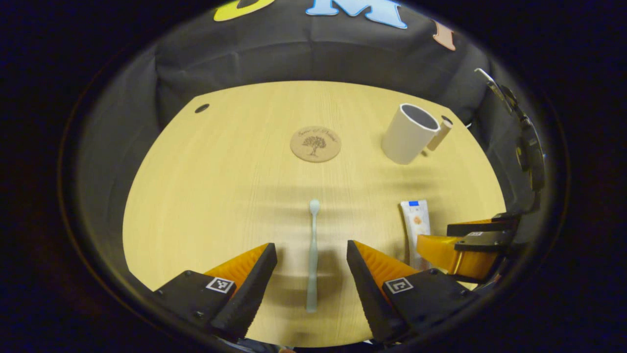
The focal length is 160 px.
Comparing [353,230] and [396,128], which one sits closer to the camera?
[353,230]

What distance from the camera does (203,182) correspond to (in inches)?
9.03

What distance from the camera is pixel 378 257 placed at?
10.6 cm

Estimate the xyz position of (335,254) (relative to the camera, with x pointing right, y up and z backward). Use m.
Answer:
(0.028, -0.112, -0.178)

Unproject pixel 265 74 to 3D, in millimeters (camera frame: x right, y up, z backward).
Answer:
(-218, 531, -527)

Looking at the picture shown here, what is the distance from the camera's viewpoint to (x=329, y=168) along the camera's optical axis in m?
0.253

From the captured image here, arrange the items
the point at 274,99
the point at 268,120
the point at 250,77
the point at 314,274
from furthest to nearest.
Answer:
the point at 250,77, the point at 274,99, the point at 268,120, the point at 314,274

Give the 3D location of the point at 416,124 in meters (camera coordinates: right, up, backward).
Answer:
(0.161, 0.095, -0.189)

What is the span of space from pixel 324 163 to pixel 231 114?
1.003 ft

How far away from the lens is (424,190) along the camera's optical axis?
23.5 centimetres

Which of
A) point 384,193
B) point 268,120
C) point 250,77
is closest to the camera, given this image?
point 384,193

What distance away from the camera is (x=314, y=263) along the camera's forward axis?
167 millimetres

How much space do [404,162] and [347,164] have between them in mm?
118

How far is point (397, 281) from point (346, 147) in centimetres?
26.0

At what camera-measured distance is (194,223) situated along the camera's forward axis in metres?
0.186

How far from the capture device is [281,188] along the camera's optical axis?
0.756 ft

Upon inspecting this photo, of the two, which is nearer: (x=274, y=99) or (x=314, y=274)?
(x=314, y=274)

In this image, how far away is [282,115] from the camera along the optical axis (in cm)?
33.9

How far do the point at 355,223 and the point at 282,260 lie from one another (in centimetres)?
11.5

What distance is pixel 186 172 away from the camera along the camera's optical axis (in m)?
0.238

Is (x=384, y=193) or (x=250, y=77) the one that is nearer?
(x=384, y=193)

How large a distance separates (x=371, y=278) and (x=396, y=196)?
185 mm

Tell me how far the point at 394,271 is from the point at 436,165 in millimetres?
316
